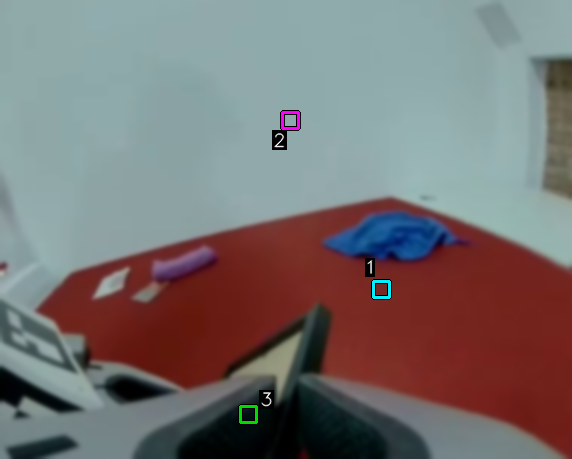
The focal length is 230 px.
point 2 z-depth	0.68 m
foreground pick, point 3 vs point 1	Point 3
